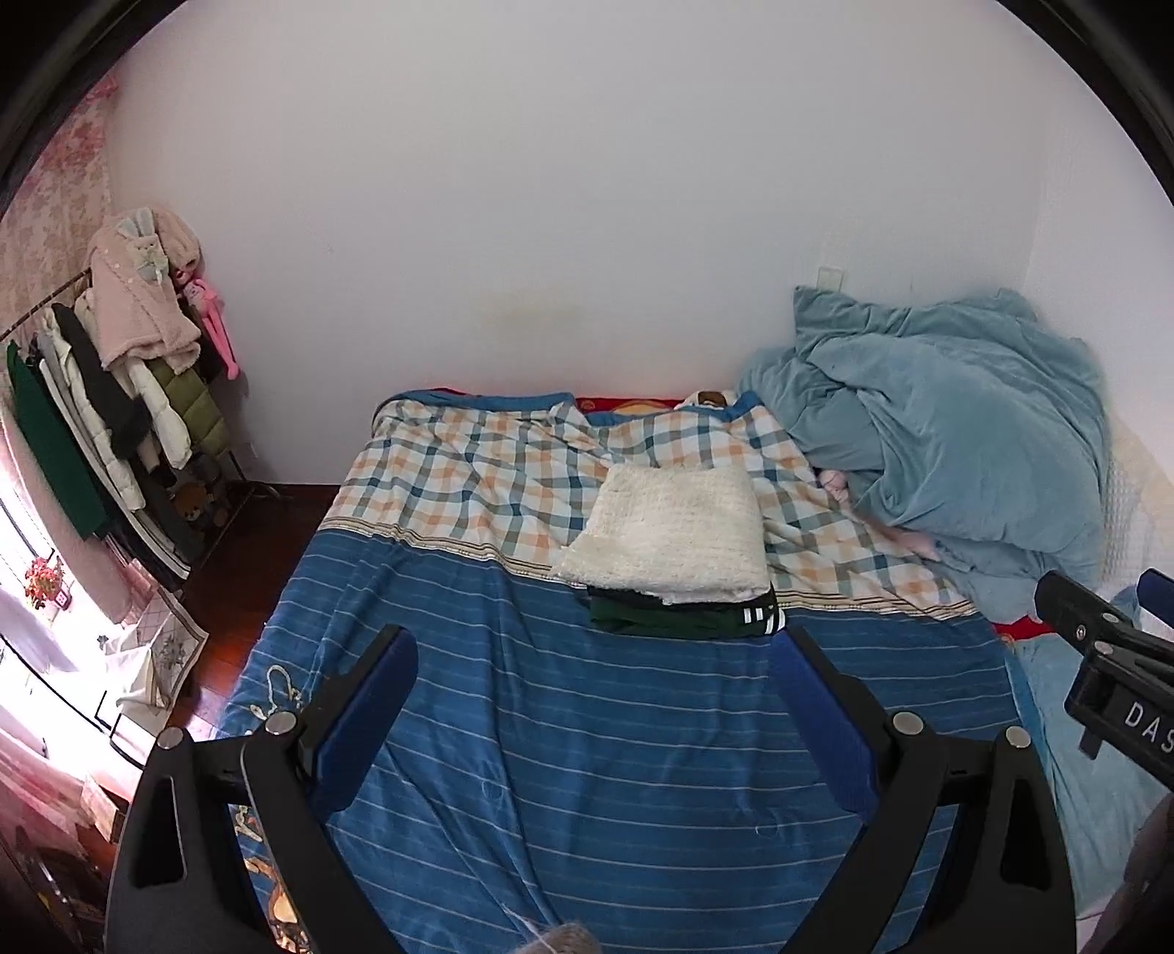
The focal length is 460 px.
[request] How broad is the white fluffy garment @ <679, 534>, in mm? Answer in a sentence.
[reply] The white fluffy garment @ <679, 534> has a width of 327 millimetres.
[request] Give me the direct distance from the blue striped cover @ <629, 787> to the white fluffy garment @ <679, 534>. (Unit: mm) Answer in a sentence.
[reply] In the real scene, the blue striped cover @ <629, 787> and the white fluffy garment @ <679, 534> are separated by 421 millimetres, point to point.
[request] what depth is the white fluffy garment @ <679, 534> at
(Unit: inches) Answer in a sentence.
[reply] The distance from the camera to the white fluffy garment @ <679, 534> is 30 inches.
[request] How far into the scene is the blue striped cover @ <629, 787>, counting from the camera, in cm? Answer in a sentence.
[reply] The blue striped cover @ <629, 787> has a depth from the camera of 54 centimetres.
